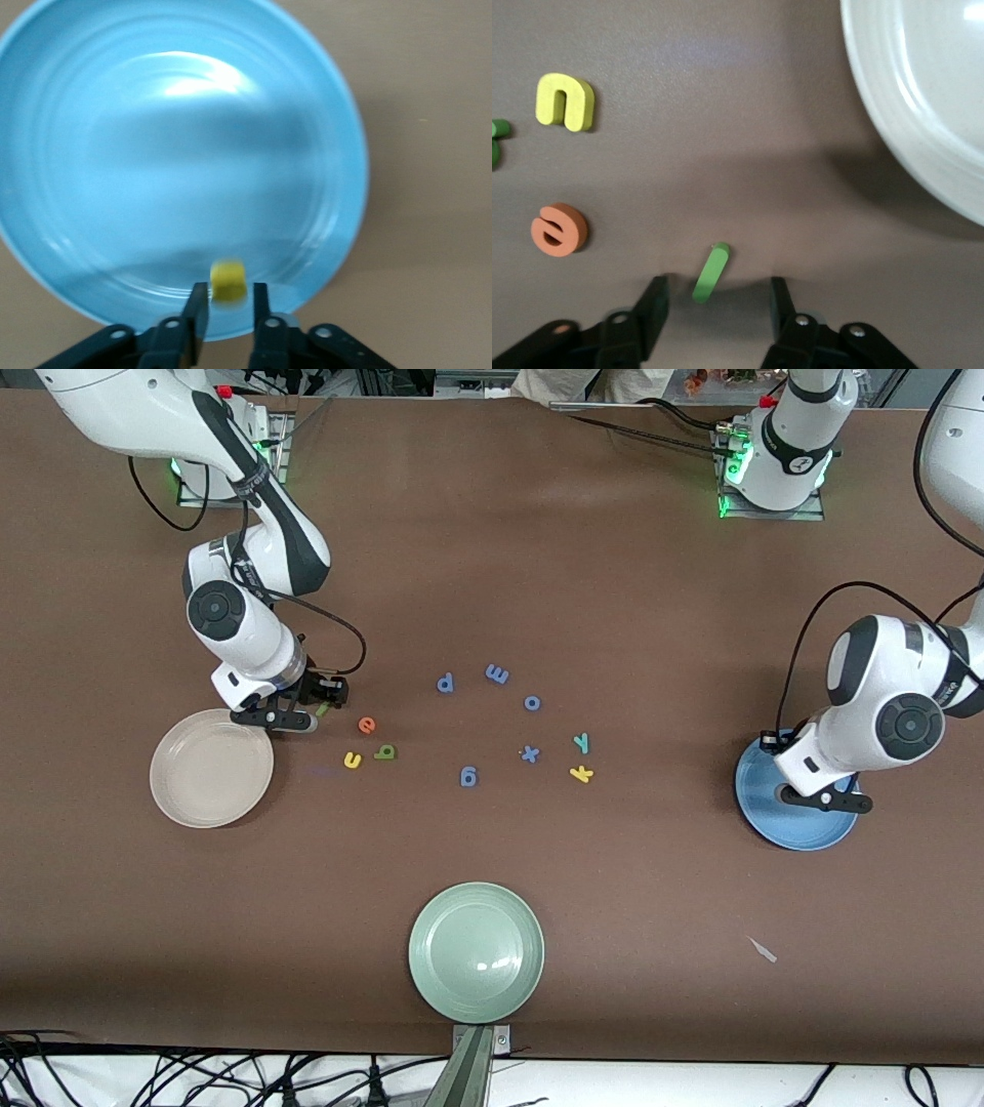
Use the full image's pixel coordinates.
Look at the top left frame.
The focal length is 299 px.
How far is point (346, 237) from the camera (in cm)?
16.1
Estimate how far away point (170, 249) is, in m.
0.180
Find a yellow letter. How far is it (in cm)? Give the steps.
Position in the image: (227, 279)
Endpoints: (226, 261), (230, 304)
Apparent size = √((230 − 226)² + (304 − 261)²) = 43 px
Real size ≈ 2.2 cm
Distance from the camera = focal length × real size / apparent size = 299 × 2.2 / 43 = 15.3 cm
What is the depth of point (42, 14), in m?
0.130
